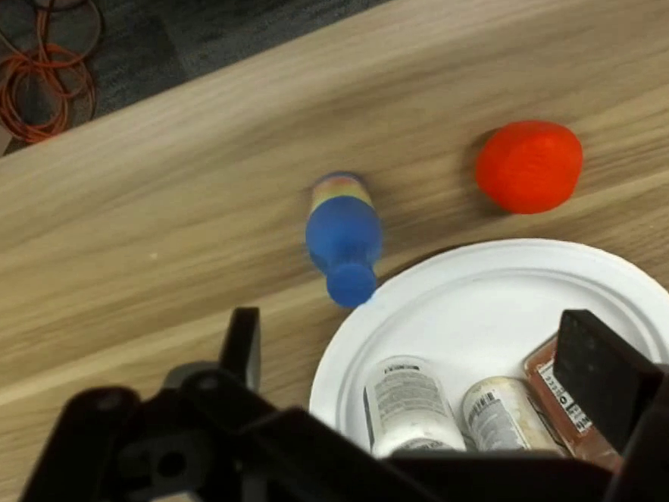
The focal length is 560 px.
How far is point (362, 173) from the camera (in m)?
0.286
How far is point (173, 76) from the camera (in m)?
1.315
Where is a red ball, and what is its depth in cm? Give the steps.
Pixel: (530, 158)
Edges: (529, 120), (529, 213)
Size in the image = 213 - 120 = 93 px
Real size ~ 4.2 cm
Distance from the camera = focal length * real size / size in the image = 560 * 4.2 / 93 = 25.3 cm
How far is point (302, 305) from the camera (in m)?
0.313
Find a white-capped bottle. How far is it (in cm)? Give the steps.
Pixel: (405, 402)
Edges: (365, 410), (447, 401)
Size in the image = sqrt((447 - 365)**2 + (410 - 401)**2) = 82 px
Real size ~ 4.3 cm
Distance from the camera = focal length * real size / size in the image = 560 * 4.3 / 82 = 29.4 cm
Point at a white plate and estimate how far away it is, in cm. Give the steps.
Pixel: (466, 311)
Edges: (317, 370), (664, 289)
Size in the image = sqrt((664 - 317)**2 + (370 - 289)**2) = 356 px
Real size ~ 18.4 cm
Distance from the camera = focal length * real size / size in the image = 560 * 18.4 / 356 = 28.9 cm
